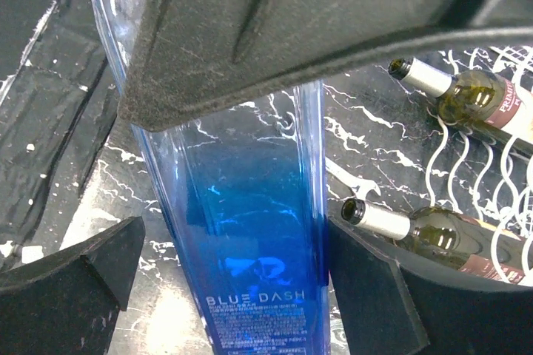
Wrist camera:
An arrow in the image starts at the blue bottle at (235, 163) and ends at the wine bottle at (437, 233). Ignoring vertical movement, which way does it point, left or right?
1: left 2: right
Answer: 2
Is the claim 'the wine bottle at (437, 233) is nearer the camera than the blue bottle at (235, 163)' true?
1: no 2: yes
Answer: 1
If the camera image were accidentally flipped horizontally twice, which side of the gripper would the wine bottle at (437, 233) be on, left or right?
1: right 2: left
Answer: 1
